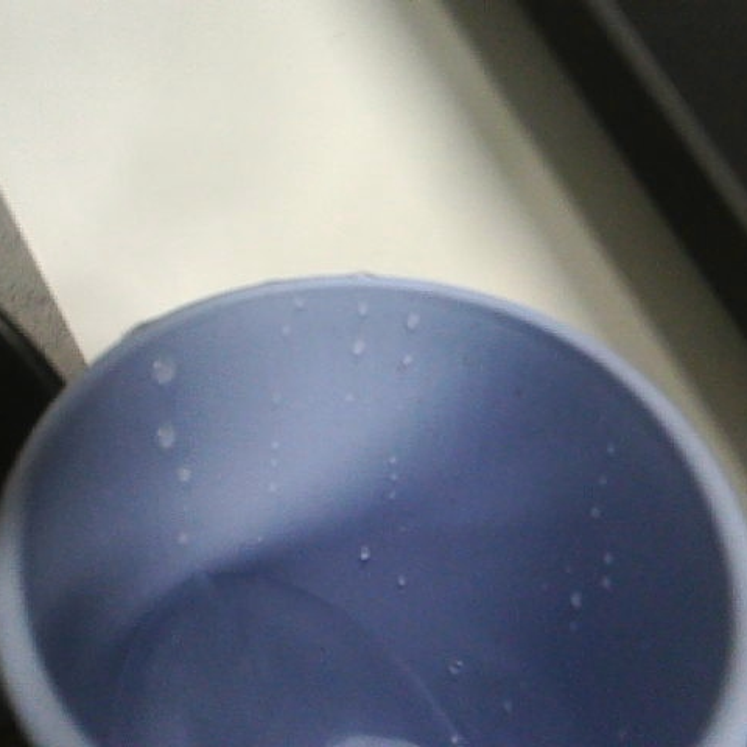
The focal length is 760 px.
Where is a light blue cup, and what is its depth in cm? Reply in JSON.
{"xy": [335, 512], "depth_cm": 13.4}
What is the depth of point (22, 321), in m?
0.423
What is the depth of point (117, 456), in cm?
10.4
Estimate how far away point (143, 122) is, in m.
0.426
